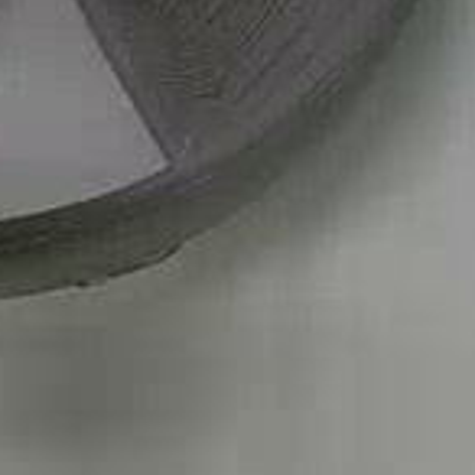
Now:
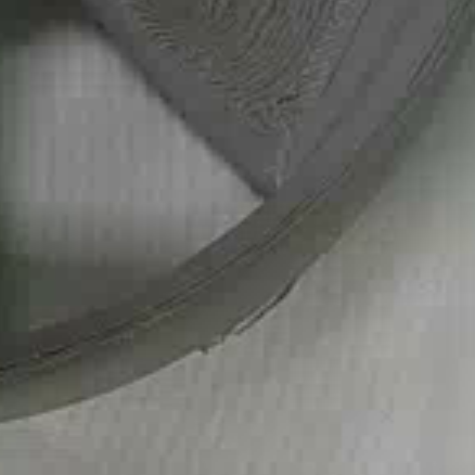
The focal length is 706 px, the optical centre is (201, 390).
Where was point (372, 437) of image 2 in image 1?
[236, 369]
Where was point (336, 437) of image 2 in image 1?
[205, 370]
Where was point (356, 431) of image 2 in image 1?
[222, 364]
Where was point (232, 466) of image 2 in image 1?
[112, 398]
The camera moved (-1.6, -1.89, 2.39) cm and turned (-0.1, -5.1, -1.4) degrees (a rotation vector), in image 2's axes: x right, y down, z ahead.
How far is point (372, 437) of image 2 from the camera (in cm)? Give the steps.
Match in image 1: (236, 369)
Lens distortion: small
With the camera's turn undone = (236, 369) rotated by (0.1, 5.1, 1.4) degrees = (300, 369)
Shift in x = 300 - 372 = -72 px
Pixels from centre = 300 - 201 = 99 px
Depth = (focal length * move right - pixels from centre * move ahead) / shift = (706 * (-1.6) - 99 * 2.39) / (-72) = (-1129.6 - 236.61) / (-72) = -1366.21 / (-72) = 19.0 cm
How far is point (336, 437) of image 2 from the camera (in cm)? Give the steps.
Match in image 1: (205, 370)
Lens distortion: small
With the camera's turn undone = (205, 370) rotated by (0.1, 5.1, 1.4) degrees = (269, 370)
Shift in x = 269 - 336 = -67 px
Pixels from centre = 269 - 201 = 68 px
Depth = (focal length * move right - pixels from centre * move ahead) / shift = (706 * (-1.6) - 68 * 2.39) / (-67) = (-1129.6 - 162.52) / (-67) = -1292.12 / (-67) = 19.3 cm
